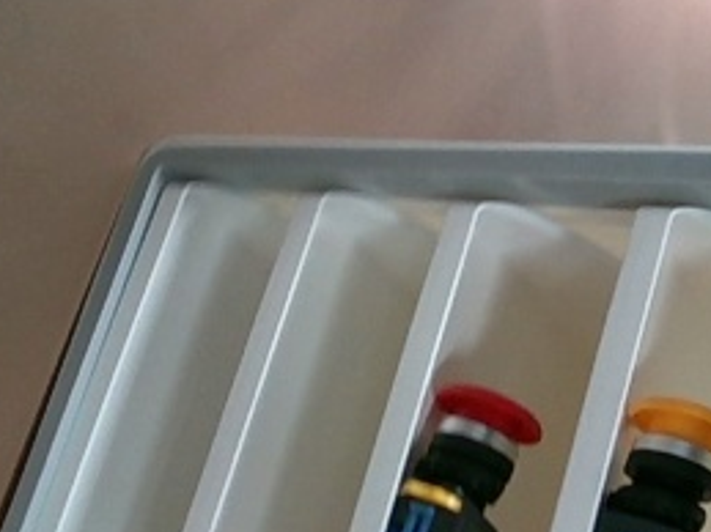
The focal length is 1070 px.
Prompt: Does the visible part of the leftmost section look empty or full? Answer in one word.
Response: Empty

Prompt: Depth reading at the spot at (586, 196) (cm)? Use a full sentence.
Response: The spot at (586, 196) lies at roughly 35.0 cm from the camera.

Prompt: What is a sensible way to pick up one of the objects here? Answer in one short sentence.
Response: Grip the red-topped object by its dark body and avoid pressing on the top.

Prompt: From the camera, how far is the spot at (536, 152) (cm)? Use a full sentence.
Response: The depth of the spot at (536, 152) is 35.3 cm.

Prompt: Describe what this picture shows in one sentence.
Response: A pale grey tray with slanted dividers sits on a brownish surface, holding two dark objects with round tops, one red and one orange.

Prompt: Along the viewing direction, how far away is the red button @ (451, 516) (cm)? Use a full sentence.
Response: In camera coordinates, the red button @ (451, 516) has a depth of 32.5 cm.

